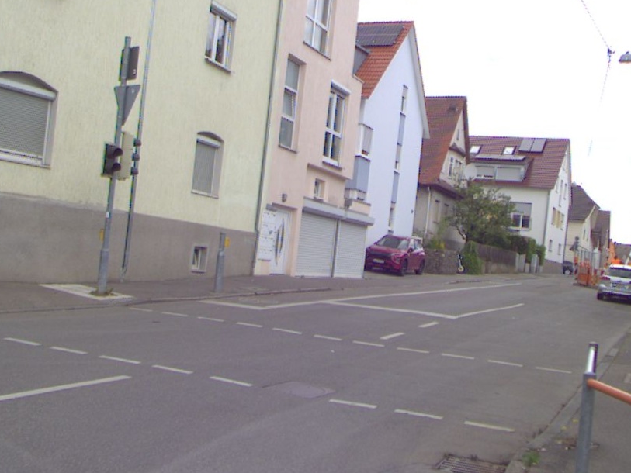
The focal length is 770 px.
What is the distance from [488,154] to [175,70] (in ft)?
190

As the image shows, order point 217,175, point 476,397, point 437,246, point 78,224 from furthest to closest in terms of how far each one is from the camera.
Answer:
point 437,246, point 217,175, point 78,224, point 476,397

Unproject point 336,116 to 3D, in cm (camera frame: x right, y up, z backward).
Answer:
(71, 390, -2598)

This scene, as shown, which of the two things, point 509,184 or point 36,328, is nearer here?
point 36,328

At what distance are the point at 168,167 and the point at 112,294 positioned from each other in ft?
13.5

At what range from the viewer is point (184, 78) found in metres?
17.9

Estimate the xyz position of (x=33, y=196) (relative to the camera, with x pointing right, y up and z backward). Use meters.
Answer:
(-5.30, 0.71, -14.56)

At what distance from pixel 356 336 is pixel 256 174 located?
31.0 feet

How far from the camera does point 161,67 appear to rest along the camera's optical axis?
17032 millimetres

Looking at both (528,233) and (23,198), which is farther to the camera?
(528,233)

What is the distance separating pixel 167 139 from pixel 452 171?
36790 mm

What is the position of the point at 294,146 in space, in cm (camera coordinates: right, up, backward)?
(-62, 263, -2346)

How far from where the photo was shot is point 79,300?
1351 cm

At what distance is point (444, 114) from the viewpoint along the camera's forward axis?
2080 inches

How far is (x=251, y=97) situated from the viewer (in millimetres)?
20545

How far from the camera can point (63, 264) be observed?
1509 centimetres

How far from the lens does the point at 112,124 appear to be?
15830 millimetres

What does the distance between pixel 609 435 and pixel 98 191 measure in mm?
11450

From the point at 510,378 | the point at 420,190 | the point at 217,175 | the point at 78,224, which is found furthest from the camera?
the point at 420,190

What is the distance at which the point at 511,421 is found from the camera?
7.58 m

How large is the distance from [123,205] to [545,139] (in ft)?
200

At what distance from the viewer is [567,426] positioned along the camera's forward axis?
7451mm

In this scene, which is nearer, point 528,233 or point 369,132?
point 369,132
